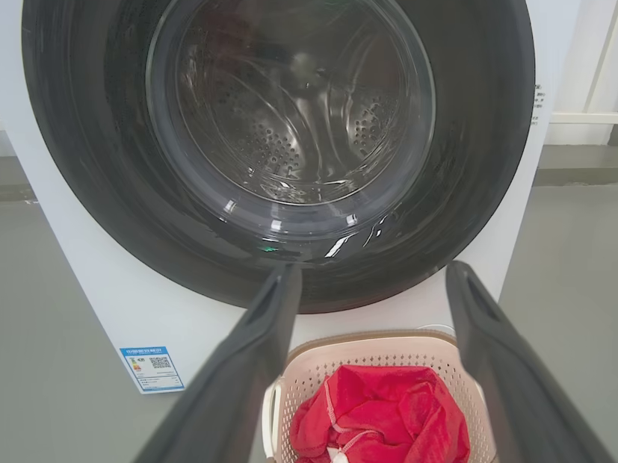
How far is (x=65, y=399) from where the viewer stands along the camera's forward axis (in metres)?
0.68

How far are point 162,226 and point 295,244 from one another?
14.8cm

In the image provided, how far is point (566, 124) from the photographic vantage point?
120.4 centimetres

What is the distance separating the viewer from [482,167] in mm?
369

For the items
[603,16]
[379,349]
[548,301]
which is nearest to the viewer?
[379,349]

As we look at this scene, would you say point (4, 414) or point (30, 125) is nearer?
point (30, 125)

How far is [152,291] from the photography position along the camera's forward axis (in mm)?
517

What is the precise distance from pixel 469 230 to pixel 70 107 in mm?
418

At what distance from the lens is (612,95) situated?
1191 millimetres

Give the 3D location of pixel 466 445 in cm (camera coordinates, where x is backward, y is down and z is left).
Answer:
(-42.7, 26.2, -19.0)

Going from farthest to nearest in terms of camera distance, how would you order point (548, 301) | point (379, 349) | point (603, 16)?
point (603, 16), point (548, 301), point (379, 349)

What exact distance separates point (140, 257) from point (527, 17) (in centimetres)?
46.5

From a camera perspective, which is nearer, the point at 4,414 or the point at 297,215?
the point at 297,215

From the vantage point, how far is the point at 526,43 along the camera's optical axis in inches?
11.61

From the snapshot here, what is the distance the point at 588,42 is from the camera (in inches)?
42.99

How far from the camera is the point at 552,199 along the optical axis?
1.11 m

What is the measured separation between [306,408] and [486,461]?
9.55 inches

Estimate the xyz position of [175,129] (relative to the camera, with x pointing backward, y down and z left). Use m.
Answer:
(-0.419, -0.110, 0.143)

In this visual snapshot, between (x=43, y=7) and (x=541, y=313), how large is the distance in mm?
878

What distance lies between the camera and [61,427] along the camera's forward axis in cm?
63.4

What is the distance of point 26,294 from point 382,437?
2.881 feet

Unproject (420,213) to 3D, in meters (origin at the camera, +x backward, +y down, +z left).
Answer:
(-0.413, -0.020, -0.129)
